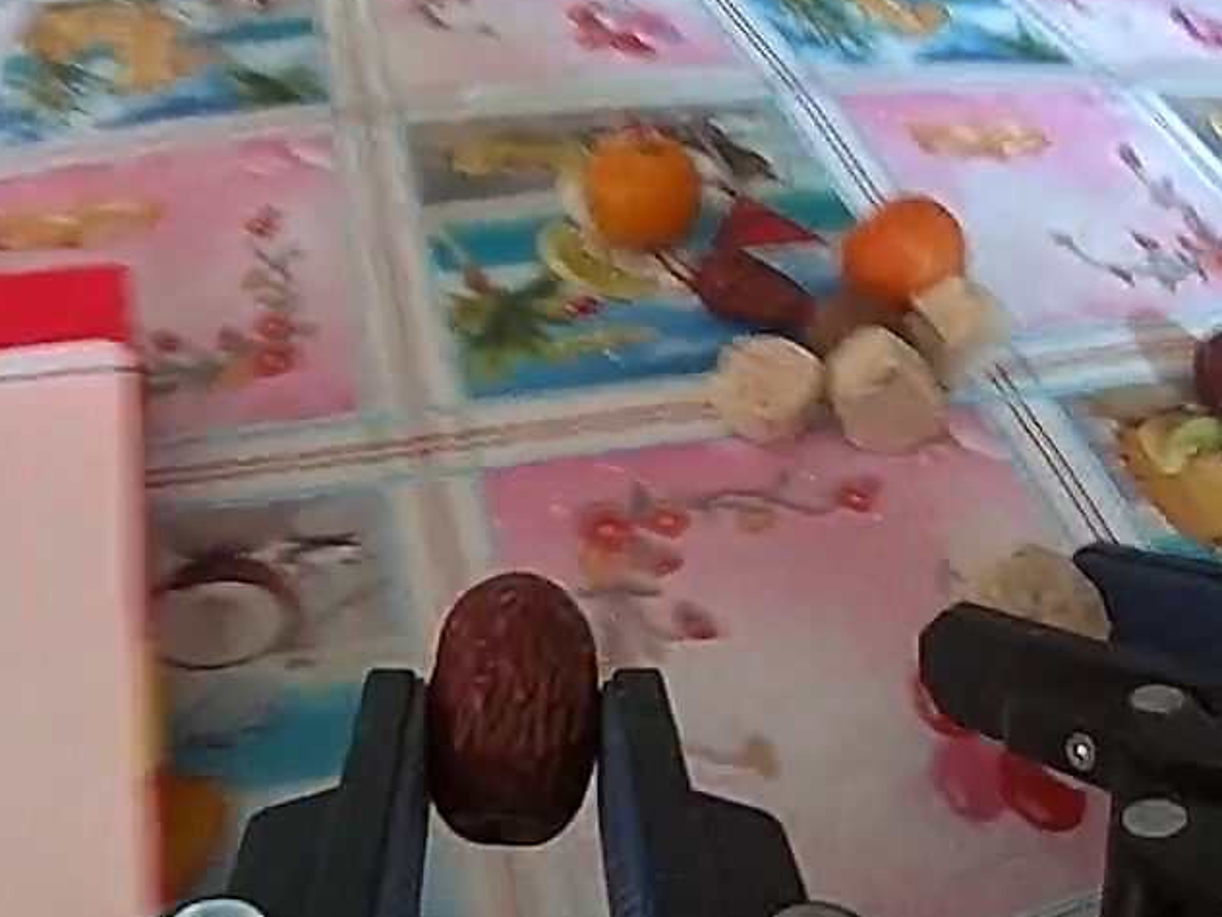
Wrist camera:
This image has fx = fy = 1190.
I need the width of the brown round fruit at column 511, row 668. Use inches. Leave out the unit.

0.6

Estimate how far the orange fruit at column 898, row 248 lies from the brown round fruit at column 511, row 668 in the physical scene. Use inches. Leave out the unit.

7.8

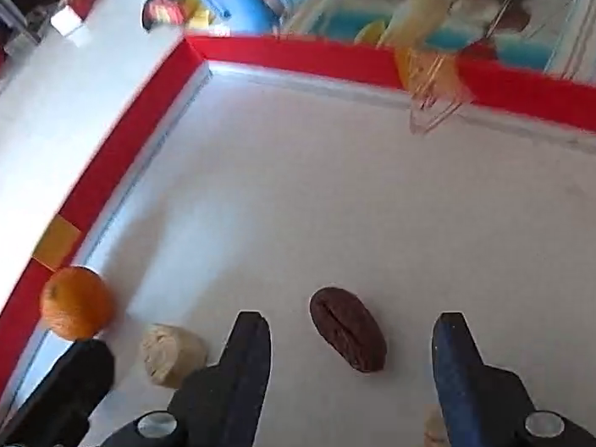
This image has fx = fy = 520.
I need the width of the dark wrinkled date at column 339, row 315. Use inches. Leave out the unit.

0.6

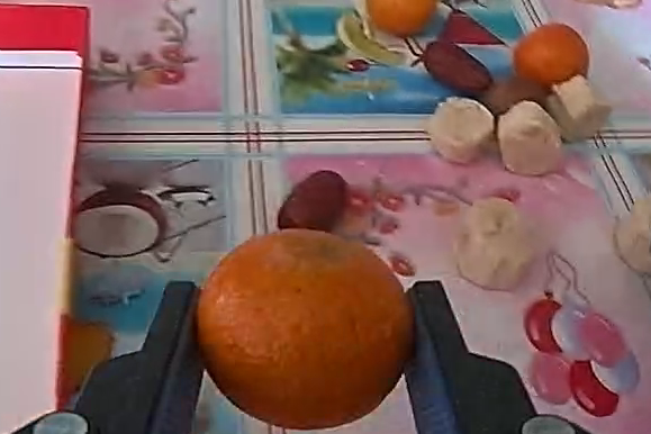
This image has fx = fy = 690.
I need the width of the orange fruit at column 304, row 319. Use inches. Leave out the unit.

1.2

